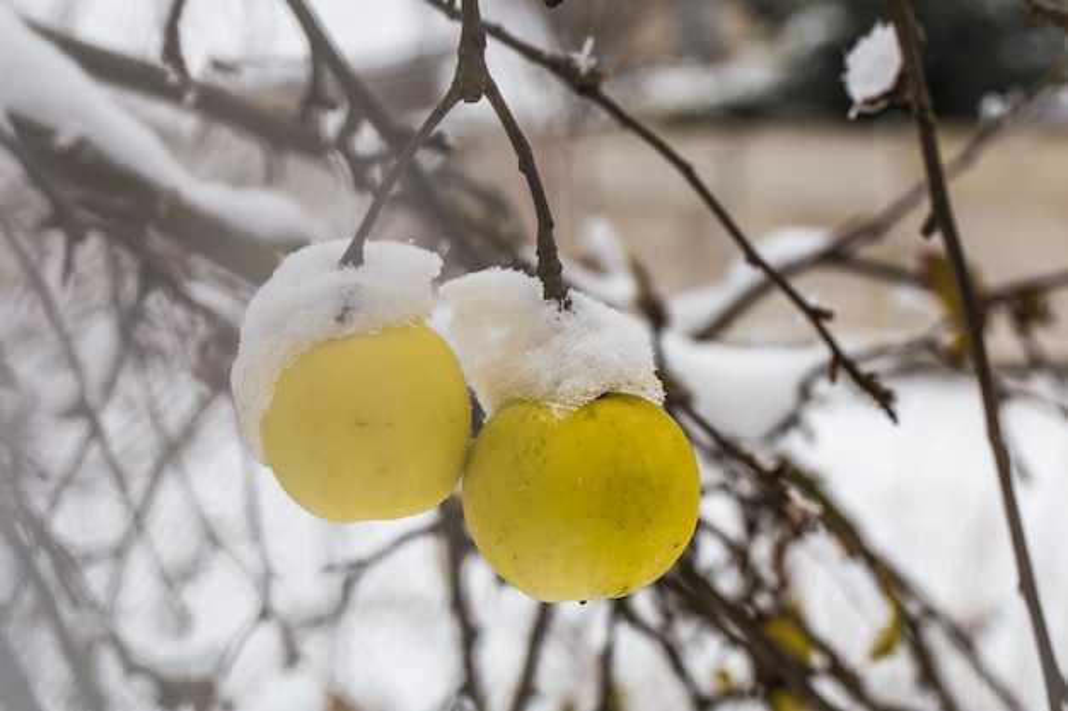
How much jaw opening does the yellow apple at 580,497 require? Tell me briefly.
Answer: Around 6.1 cm across.
Give the true size of the snow cap on apple at 545,345 along its longest axis. Tell me briefly.
Answer: I'd guess 5.9 cm.
Give the true size of the snow patch at 323,312 along its longest axis. Tell me briefly.
Answer: I'd say 6.1 cm.
